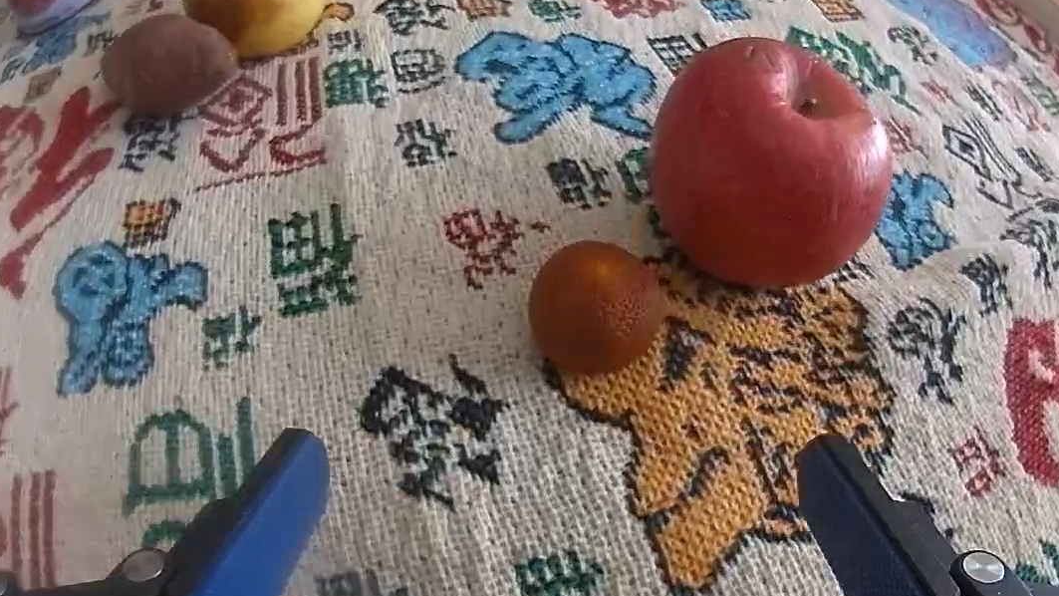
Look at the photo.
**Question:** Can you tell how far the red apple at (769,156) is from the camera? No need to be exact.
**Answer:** The camera is 0.13 m from the red apple at (769,156).

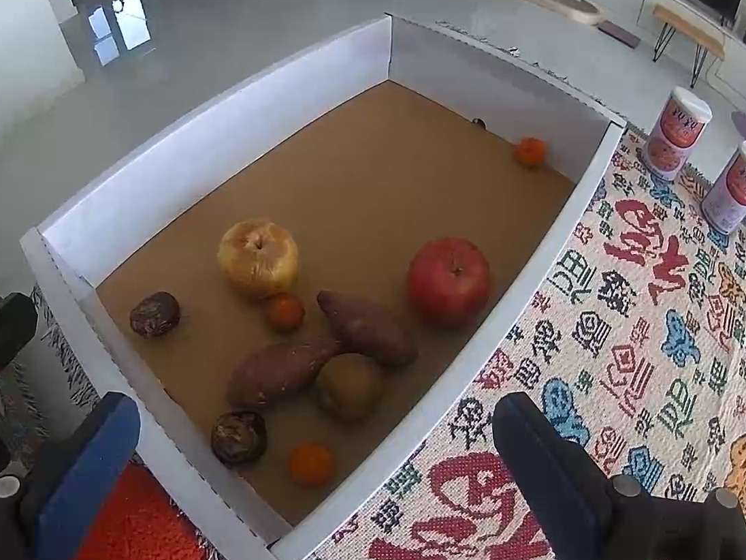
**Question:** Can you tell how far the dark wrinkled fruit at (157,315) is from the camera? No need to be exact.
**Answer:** The camera is 0.32 m from the dark wrinkled fruit at (157,315).

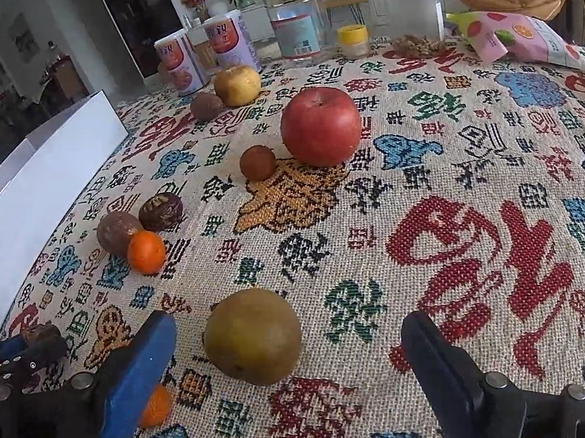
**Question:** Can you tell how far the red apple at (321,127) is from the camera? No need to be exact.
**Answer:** The camera is 0.22 m from the red apple at (321,127).

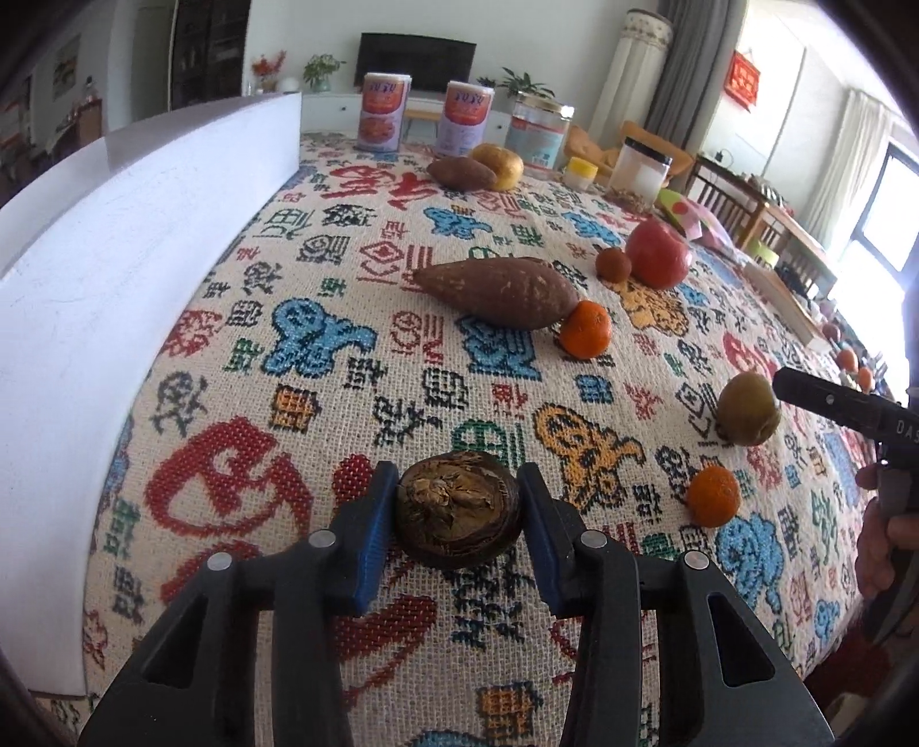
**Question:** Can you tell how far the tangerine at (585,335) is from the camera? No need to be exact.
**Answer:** The camera is 0.18 m from the tangerine at (585,335).

